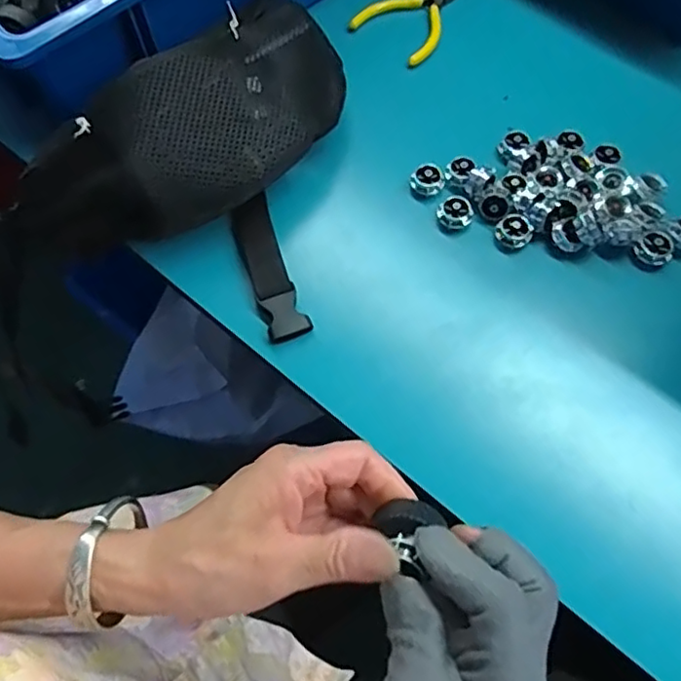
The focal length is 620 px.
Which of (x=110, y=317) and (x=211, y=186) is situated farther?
(x=110, y=317)

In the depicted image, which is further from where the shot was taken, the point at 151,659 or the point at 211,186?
the point at 211,186

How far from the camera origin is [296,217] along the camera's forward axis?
19.14 inches

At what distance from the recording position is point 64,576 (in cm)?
26.9

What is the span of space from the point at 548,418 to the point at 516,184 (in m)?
0.177

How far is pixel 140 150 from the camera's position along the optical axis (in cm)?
39.5

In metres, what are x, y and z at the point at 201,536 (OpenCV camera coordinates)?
(-0.060, 0.084, 0.265)

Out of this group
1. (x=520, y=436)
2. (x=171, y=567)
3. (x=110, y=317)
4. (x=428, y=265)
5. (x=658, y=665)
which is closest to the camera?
(x=171, y=567)

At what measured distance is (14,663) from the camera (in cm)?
23.8

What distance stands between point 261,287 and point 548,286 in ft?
0.668

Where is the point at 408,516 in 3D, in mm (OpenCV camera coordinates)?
(30, 78, 276)

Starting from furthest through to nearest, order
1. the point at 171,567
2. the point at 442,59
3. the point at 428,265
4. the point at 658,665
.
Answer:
1. the point at 442,59
2. the point at 428,265
3. the point at 658,665
4. the point at 171,567

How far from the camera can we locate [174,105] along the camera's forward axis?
410 mm

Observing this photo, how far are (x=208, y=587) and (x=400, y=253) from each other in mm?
282

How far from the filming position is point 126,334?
103.9cm

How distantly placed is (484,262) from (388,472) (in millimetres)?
213

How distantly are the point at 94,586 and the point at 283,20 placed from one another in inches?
16.94

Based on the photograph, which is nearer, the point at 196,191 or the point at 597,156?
the point at 196,191

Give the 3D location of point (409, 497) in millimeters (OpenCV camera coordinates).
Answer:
(32, 73, 290)

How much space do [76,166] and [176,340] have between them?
47.4 cm

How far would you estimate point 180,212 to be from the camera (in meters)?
0.418

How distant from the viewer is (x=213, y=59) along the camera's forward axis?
42.8 cm

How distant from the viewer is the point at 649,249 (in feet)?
1.413
